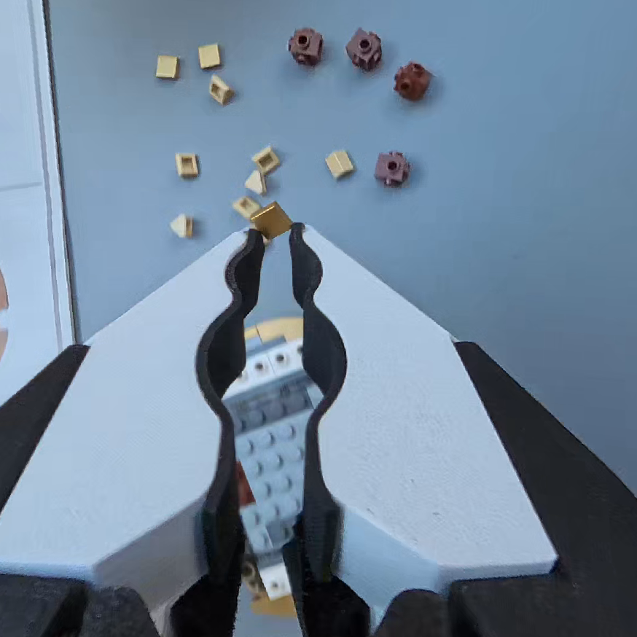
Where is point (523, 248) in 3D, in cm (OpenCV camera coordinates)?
(7.0, -2.5, 20.9)

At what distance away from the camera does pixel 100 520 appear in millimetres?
69

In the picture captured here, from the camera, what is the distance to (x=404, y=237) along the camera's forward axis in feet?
0.703

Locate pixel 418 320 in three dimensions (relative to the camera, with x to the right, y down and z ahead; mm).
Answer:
(17, 0, 102)

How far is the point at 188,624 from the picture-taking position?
21.3 centimetres

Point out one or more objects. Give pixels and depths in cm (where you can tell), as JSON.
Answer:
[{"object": "tan tile", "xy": [272, 221]}, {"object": "round grey model", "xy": [274, 428], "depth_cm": 20.8}, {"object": "desk", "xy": [565, 117], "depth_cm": 20.4}]

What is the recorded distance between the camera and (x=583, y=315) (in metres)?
0.209

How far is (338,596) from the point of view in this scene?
207mm

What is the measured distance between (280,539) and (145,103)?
17.2 cm

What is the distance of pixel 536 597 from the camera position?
0.064 m

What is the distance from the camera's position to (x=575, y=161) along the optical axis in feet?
0.673

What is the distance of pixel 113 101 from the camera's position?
22.4cm
